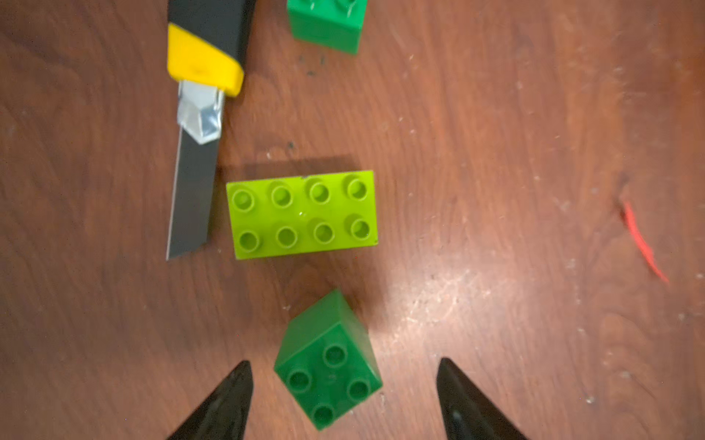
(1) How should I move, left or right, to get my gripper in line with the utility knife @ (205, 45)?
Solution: left
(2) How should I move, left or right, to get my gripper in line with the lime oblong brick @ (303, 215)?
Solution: left
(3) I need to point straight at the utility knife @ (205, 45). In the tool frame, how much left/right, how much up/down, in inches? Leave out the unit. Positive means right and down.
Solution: (-2.4, -4.1)
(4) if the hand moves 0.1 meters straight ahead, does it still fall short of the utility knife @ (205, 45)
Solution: no
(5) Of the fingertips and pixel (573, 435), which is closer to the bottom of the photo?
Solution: pixel (573, 435)
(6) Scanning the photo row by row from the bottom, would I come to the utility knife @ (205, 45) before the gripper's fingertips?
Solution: no
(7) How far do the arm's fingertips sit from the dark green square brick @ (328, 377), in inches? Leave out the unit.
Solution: 0.3
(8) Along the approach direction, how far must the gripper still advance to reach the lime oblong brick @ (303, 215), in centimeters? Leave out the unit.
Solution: 3.6
